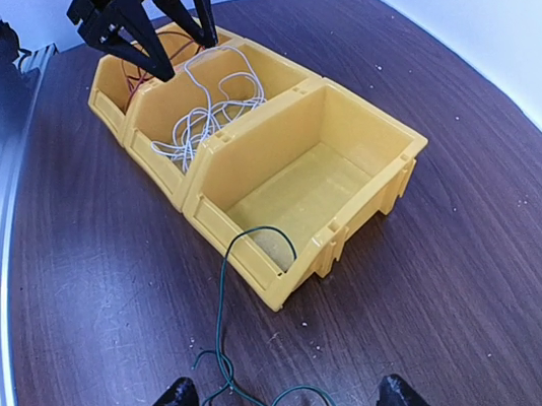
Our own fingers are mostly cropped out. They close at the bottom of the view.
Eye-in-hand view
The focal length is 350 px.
Query: How far do I need to slide sideways to line up with the bin at pixel (322,160)?
Result: 0.038 m right
Query: How far in front of the tool tip does the bin at pixel (322,160) sit along the gripper's pointing direction, ignoring sideways offset?
Result: roughly 0.285 m
